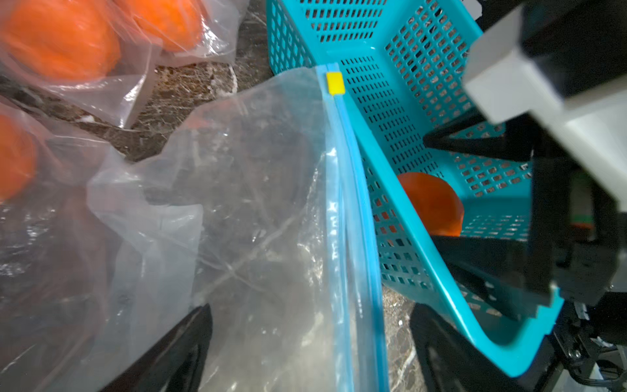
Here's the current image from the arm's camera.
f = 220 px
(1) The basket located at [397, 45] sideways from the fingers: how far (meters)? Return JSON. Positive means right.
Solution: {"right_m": 0.138}
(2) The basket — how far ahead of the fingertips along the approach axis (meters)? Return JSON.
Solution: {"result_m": 0.335}
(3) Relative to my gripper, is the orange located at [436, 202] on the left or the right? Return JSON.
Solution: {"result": "right"}
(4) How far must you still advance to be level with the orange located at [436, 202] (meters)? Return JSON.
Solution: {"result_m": 0.109}
